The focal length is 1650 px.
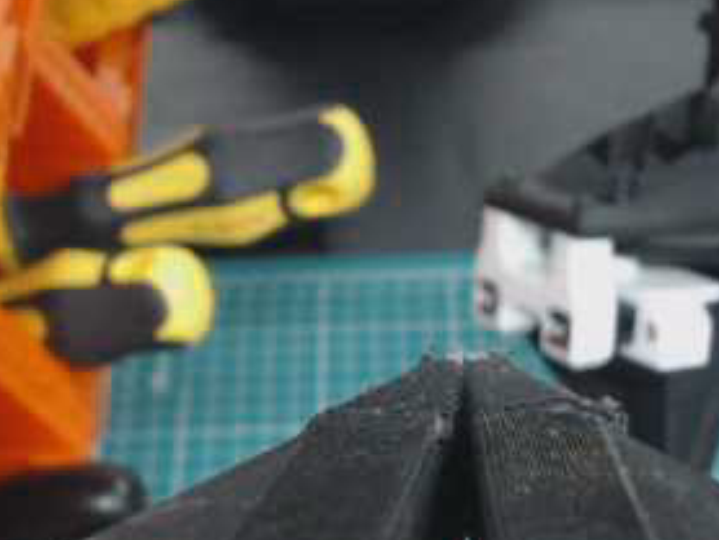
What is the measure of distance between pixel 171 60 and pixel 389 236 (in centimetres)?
14.9

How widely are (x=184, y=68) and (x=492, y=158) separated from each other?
146mm

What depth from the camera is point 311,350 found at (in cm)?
60.3

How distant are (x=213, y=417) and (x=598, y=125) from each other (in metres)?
0.220

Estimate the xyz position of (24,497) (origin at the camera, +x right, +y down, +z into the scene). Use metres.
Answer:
(-0.069, 0.047, 0.344)

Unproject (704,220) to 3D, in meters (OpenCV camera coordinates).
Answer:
(0.076, -0.011, 0.360)

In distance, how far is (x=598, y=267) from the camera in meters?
0.362

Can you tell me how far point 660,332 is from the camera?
365mm

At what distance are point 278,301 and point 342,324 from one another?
28 millimetres

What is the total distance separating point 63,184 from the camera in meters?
0.420

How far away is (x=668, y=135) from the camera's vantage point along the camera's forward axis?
1.232 feet

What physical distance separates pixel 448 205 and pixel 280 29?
140mm

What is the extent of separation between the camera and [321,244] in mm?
644

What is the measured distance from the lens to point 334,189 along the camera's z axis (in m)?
0.408

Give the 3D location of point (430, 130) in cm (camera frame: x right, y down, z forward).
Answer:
(3.0, -5.9, 69.3)

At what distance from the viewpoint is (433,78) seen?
0.719 metres

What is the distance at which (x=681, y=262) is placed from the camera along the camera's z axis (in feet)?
1.247
